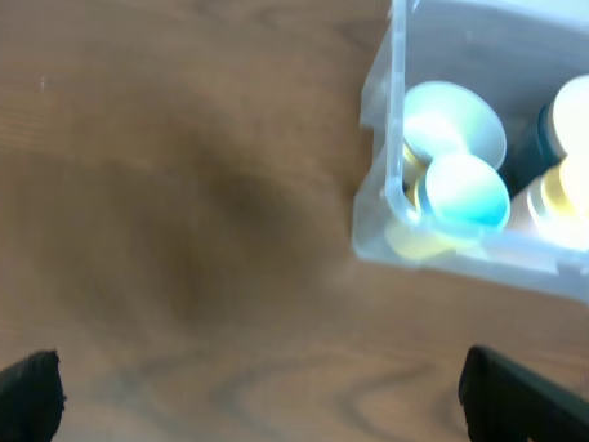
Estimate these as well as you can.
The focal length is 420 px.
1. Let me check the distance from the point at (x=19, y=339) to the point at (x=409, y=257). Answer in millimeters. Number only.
363
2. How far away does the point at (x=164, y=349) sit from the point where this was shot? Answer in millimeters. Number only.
362
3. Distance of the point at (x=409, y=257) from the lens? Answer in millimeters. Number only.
421
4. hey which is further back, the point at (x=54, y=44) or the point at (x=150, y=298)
point at (x=54, y=44)
